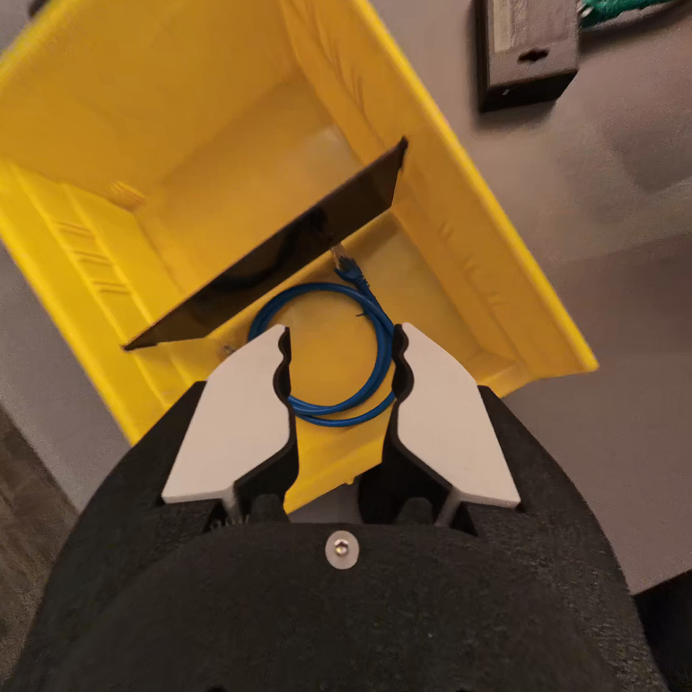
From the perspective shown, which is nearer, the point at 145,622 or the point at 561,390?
the point at 145,622

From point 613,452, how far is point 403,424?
0.24 meters

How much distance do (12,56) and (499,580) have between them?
0.28 m

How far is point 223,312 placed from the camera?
0.702ft

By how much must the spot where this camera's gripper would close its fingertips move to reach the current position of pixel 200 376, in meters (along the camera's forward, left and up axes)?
(0.072, 0.107, -0.031)

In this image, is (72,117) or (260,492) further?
(72,117)

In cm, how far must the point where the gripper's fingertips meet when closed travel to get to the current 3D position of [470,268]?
8.3

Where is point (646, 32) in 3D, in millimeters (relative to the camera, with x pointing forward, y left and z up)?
(192, -198, 207)

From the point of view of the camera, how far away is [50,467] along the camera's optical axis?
0.30 meters

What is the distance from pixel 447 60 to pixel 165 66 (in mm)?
191

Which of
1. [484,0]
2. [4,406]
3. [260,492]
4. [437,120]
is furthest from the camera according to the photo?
[4,406]

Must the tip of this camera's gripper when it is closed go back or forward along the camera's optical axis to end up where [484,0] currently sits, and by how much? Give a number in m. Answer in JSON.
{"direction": "forward", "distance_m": 0.042}

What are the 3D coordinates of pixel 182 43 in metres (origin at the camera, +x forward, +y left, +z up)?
(0.175, 0.099, 0.182)

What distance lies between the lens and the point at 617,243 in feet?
0.67

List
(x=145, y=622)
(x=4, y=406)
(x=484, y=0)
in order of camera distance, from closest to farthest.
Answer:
(x=145, y=622) → (x=484, y=0) → (x=4, y=406)

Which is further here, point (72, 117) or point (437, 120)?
point (72, 117)

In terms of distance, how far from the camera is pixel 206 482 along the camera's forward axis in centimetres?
6.3

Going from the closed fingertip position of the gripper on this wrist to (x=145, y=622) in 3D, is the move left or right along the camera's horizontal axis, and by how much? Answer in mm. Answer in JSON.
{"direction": "left", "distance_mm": 27}

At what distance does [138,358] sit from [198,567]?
0.17 m

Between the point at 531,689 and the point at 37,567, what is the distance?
2.10 metres

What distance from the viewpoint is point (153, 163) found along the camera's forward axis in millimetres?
229

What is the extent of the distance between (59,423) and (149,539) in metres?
0.35

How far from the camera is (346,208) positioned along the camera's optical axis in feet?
0.57

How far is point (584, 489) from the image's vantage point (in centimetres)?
22.1

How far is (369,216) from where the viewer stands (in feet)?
0.68

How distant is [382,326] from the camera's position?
0.22 metres

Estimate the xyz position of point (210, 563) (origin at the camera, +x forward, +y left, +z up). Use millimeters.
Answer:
(47, 22, -35)
